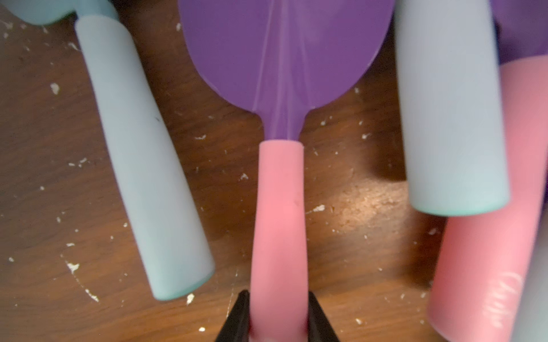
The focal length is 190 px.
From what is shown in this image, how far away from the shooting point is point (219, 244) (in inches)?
4.10

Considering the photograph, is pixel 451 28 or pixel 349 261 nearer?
pixel 451 28

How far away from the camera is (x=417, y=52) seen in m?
0.064

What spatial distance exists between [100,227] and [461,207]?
166 mm

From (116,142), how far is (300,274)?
85mm

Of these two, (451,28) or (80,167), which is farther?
(80,167)

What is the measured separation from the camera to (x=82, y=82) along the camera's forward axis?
0.289ft

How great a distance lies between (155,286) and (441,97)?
0.120 meters

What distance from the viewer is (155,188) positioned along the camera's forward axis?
0.073 metres

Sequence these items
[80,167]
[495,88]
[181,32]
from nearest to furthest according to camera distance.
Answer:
[495,88] → [181,32] → [80,167]

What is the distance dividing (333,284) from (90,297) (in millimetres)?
153

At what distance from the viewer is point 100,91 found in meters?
0.072

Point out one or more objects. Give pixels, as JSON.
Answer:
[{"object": "purple shovel", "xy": [284, 53]}]

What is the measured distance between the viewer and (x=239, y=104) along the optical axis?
0.255ft

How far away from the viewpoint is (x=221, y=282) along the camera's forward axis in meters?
0.111

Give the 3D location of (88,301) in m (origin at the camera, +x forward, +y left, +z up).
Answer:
(0.124, 0.121, -0.074)

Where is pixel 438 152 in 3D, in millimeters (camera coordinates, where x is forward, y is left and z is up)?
(62, -54, 8)

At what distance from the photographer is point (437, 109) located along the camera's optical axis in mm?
61
